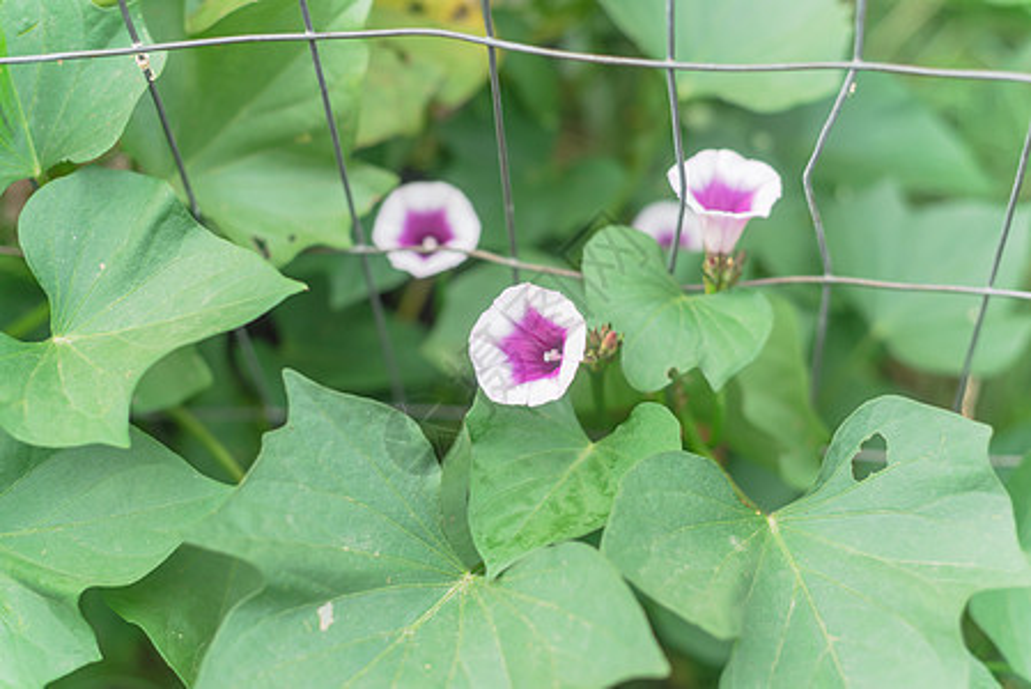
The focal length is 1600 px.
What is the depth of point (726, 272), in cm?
64.6
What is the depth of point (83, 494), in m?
0.617
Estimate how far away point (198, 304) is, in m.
0.603
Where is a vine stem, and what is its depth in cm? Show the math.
Position in the image: (207, 442)
Edge pixels: (173, 407), (242, 478)
Span in pixels = sqrt((242 - 173)^2 + (478 - 407)^2) = 99 px
Real span: about 4.7 cm
Distance from the camera = focal length * real span / span in pixels = 1600 * 4.7 / 99 = 76.0 cm
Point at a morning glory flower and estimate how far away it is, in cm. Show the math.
Position in the image: (526, 345)
Edge pixels: (494, 400), (559, 292)
Span in pixels = sqrt((559 - 494)^2 + (400 - 292)^2) = 126 px
Real span: about 4.7 cm
Distance from the camera = focal length * real span / span in pixels = 1600 * 4.7 / 126 = 59.7 cm
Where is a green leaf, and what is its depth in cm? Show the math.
Position in the image: (549, 474)
Edge pixels: (469, 511), (673, 416)
Span in pixels = sqrt((673 - 469)^2 + (511 - 416)^2) = 225 px
Real span: about 8.6 cm
Distance from the camera = focal length * real span / span in pixels = 1600 * 8.6 / 225 = 61.2 cm
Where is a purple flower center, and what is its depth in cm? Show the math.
Position in the image: (533, 347)
Edge pixels: (529, 382), (538, 313)
Span in pixels = sqrt((538 - 529)^2 + (382 - 313)^2) = 70 px
Real span: about 2.6 cm
Distance from the camera = focal length * real span / span in pixels = 1600 * 2.6 / 70 = 59.4 cm
